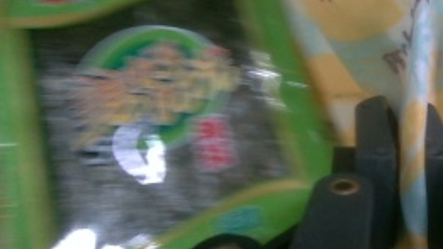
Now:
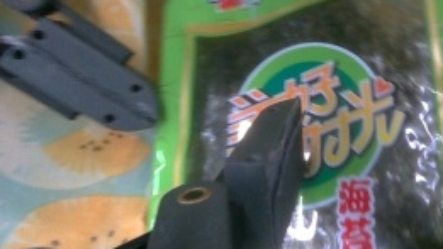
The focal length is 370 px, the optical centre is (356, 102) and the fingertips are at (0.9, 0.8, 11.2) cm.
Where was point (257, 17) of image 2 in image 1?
[88, 9]
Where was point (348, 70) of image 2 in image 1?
[184, 43]
